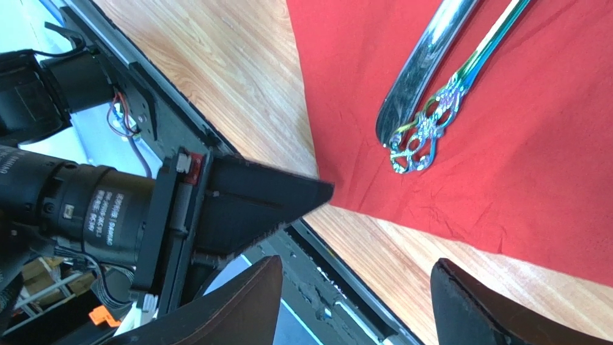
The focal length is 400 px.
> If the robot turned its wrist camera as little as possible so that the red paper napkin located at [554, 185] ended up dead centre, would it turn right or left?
Right.
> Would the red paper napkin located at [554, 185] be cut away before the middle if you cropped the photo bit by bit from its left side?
No.
